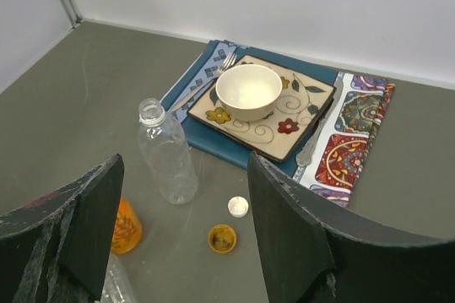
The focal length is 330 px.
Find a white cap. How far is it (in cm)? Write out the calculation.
Pixel: (238, 207)
Edges: (238, 196), (238, 217)
Size in pixels = 217 − 196 = 21 px
Real size ≈ 3.2 cm
Depth = focal length × real size ÷ size in pixels = 330 × 3.2 ÷ 21 = 50.3 cm
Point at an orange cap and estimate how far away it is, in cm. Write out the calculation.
Pixel: (222, 239)
Edges: (222, 224), (222, 254)
Size in pixels = 254 − 224 = 30 px
Real size ≈ 4.1 cm
Depth = focal length × real size ÷ size in pixels = 330 × 4.1 ÷ 30 = 45.1 cm
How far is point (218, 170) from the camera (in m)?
0.568
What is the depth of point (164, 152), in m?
0.430
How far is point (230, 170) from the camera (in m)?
0.566
